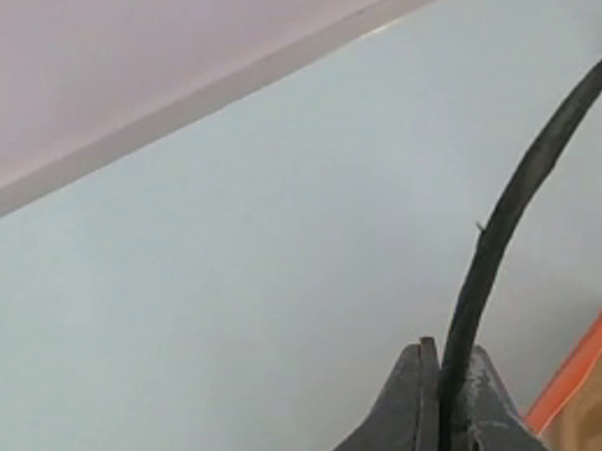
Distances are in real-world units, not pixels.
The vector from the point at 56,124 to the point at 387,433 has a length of 22 inches.
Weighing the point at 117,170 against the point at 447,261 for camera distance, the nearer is the point at 447,261.
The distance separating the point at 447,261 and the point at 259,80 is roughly 7 inches.
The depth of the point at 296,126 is 23 inches.
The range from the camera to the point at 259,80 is 24 inches.
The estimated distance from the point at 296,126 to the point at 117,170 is 5 inches.
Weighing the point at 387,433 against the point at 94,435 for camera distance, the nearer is the point at 387,433.
